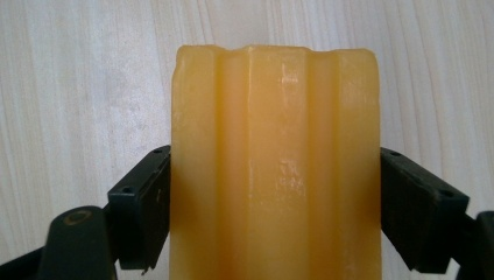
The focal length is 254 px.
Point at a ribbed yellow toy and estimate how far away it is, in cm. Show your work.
Position in the image: (274, 145)
Endpoints: (172, 162), (379, 162)
Size in pixels = 379 - 172 = 207 px
Actual size: about 6.5 cm
Depth = focal length * actual size / size in pixels = 254 * 6.5 / 207 = 8.0 cm
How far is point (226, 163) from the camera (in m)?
0.077
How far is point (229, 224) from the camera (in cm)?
7.8
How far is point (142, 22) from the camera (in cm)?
17.2
